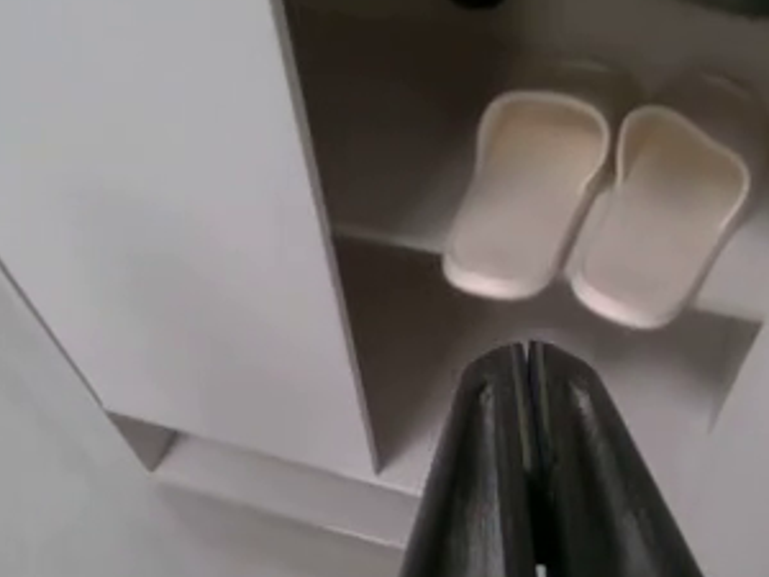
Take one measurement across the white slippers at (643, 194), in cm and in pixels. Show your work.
Actual size ≈ 18.1 cm
Edge pixels: (478, 161), (744, 215)
Size in pixels = √((744 - 478)² + (215 - 161)²) = 271 px
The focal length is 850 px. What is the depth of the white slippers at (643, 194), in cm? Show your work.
Distance = focal length · actual size / size in pixels = 850 · 18.1 / 271 = 56.8 cm
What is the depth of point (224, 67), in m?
0.397
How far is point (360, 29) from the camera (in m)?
0.672
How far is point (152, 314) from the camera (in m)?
0.602
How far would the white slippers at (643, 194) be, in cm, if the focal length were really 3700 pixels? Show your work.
Distance = focal length · actual size / size in pixels = 3700 · 18.1 / 271 = 247.1 cm
